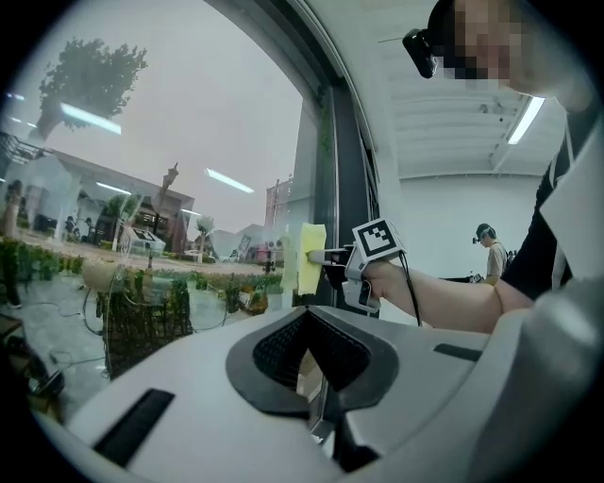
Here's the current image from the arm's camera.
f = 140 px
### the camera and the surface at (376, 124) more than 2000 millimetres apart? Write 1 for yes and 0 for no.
0

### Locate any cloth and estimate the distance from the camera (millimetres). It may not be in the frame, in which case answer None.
(311, 240), 315 millimetres

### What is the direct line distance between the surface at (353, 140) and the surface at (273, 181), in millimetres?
approximately 462 millimetres

